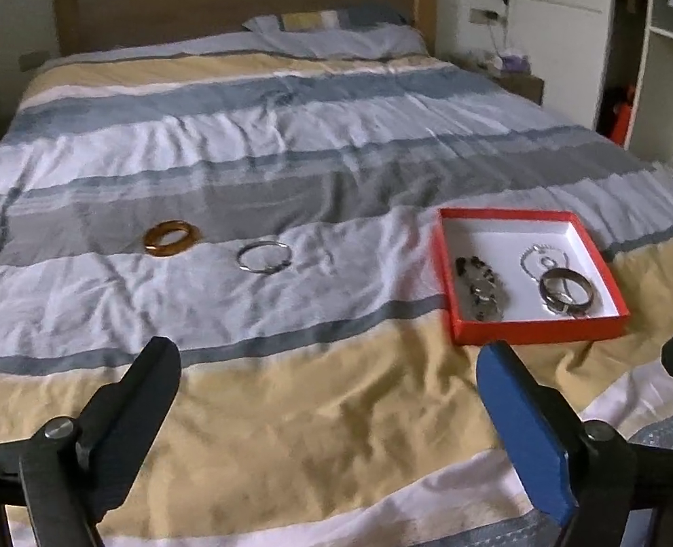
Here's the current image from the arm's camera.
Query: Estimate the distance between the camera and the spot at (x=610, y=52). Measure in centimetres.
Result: 132.9 cm
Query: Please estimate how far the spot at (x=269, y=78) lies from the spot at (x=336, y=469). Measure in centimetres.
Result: 125.0 cm
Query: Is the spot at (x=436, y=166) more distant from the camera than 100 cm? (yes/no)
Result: No
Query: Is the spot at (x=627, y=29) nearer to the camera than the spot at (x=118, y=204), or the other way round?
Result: The spot at (x=118, y=204)
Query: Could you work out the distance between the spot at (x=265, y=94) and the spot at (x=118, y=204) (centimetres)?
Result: 65.1 cm
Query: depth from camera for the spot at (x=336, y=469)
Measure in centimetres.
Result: 29.9 cm
